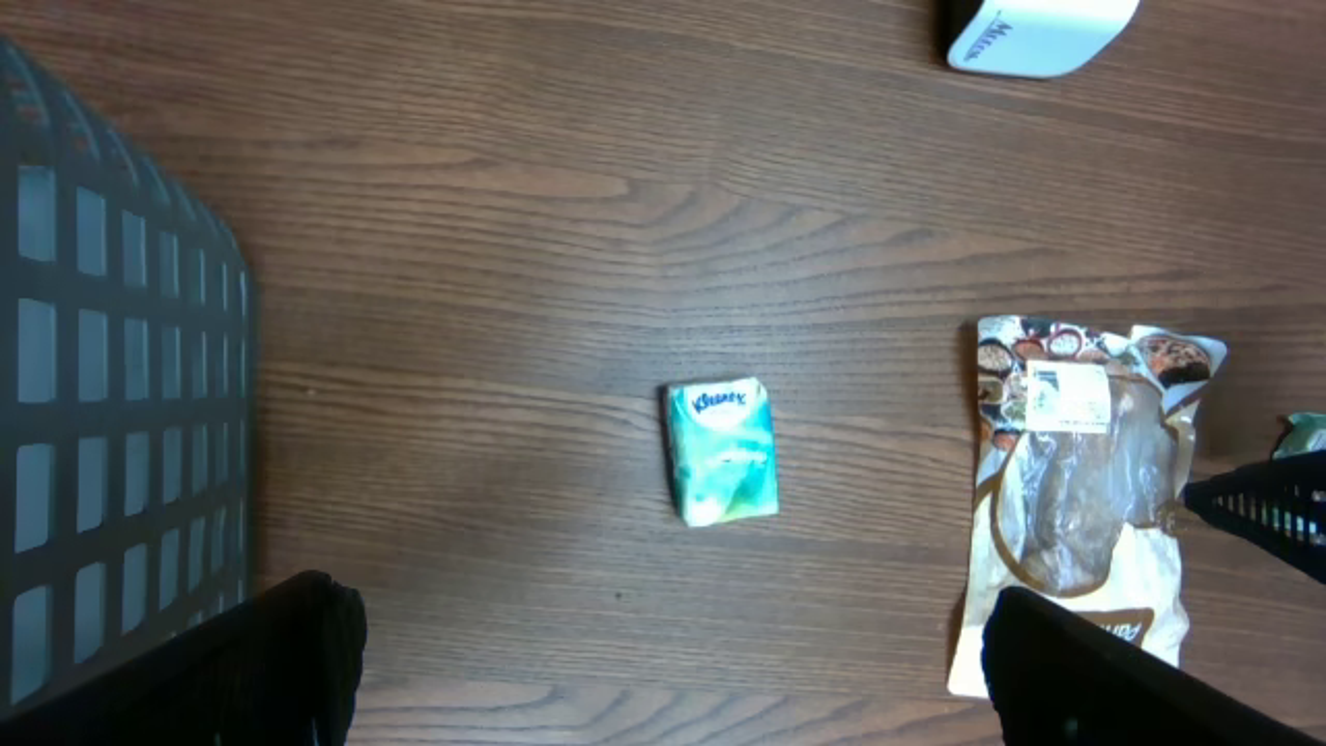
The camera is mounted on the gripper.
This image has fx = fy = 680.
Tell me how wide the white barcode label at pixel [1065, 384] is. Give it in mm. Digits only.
52
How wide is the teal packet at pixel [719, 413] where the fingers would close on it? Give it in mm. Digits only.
54
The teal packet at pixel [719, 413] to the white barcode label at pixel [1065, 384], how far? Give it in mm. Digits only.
223
